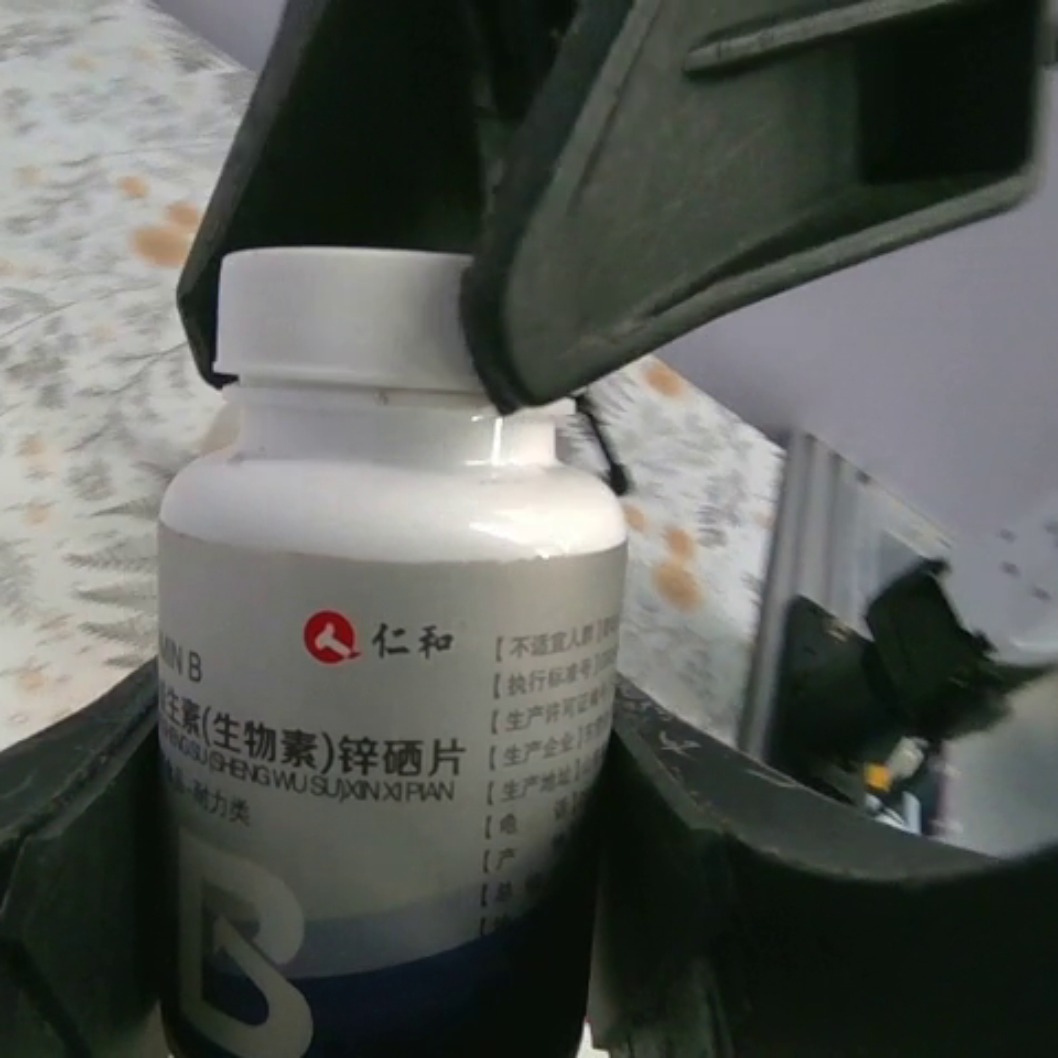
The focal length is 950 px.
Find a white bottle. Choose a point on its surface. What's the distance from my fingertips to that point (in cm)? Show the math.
Where the fingertips would meet: pixel (380, 659), depth ~ 14.9 cm
White bottle: pixel (393, 549), depth ~ 8.2 cm
Forward = object depth - fingertip depth = 8.2 - 14.9 = -6.7 cm
Right of the fingertips ~ 0.2 cm
Down from the fingertips ~ -1.8 cm
Distance = sqrt(forward**2 + right**2 + down**2) = sqrt((-6.7)**2 + 0.2**2 + (-1.8)**2) = 6.9 cm
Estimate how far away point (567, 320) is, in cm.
9.2
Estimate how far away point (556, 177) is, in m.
0.089
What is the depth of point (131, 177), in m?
0.634
